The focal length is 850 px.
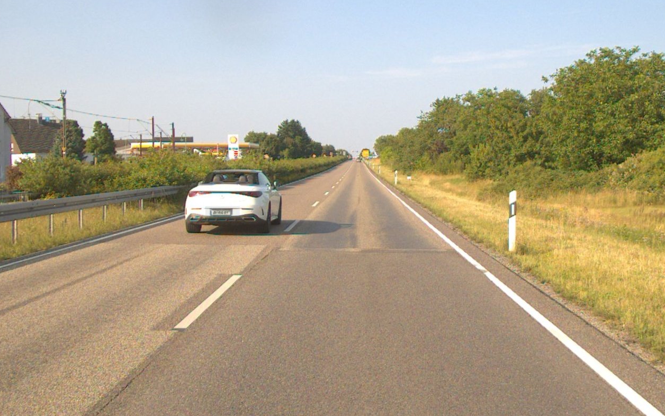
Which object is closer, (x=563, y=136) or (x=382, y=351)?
(x=382, y=351)

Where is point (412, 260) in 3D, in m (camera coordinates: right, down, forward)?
(1.32, 0.83, 14.06)

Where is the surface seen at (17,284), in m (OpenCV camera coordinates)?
(-4.06, 0.94, 11.36)

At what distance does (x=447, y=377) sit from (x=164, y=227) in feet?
53.8

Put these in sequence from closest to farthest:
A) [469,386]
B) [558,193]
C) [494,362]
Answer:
[469,386] < [494,362] < [558,193]

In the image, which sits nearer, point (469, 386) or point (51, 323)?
point (469, 386)

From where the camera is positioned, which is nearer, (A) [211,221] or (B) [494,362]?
(B) [494,362]

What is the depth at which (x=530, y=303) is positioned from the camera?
971 cm

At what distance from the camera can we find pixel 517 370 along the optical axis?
21.7 feet

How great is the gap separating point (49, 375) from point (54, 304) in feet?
11.2

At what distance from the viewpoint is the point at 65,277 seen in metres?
12.1

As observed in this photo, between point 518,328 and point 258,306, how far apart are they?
2.92 metres

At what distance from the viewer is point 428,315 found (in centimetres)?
889

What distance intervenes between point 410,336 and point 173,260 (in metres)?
7.10

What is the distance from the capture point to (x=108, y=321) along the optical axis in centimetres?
852

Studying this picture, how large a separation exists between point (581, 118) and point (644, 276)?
2137 inches

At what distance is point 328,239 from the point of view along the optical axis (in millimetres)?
18197

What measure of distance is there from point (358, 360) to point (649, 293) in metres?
5.48

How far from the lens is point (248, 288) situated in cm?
1085

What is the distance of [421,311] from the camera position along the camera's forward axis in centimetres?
907

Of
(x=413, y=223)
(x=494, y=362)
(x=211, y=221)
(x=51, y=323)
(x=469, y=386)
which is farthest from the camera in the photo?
(x=413, y=223)

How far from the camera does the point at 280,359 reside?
704 cm

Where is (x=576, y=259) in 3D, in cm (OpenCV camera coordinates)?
(418, 84, 1452)
